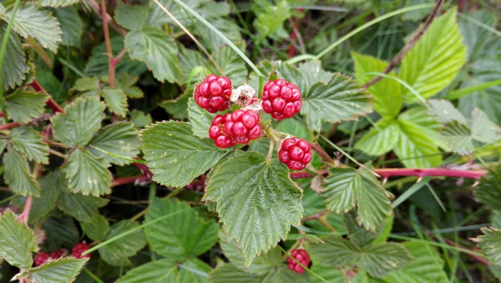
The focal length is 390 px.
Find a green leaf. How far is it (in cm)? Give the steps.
Position in the image: (255, 202)
Opposite edges: (237, 155), (271, 247)
Span in the image = √((271 − 237)² + (247 − 155)²) = 98 px
Physical span ≈ 3.9 cm
Distance = focal length × physical span ÷ span in the image = 390 × 3.9 ÷ 98 = 15.5 cm
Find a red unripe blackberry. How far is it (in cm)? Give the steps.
Position in the image: (235, 128)
Opposite edges: (209, 135), (258, 122)
Span in the image = √((258 − 209)² + (135 − 122)²) = 51 px
Physical span ≈ 1.8 cm
Distance = focal length × physical span ÷ span in the image = 390 × 1.8 ÷ 51 = 13.8 cm
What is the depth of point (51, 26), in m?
0.196
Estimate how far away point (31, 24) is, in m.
0.192
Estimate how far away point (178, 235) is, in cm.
22.8
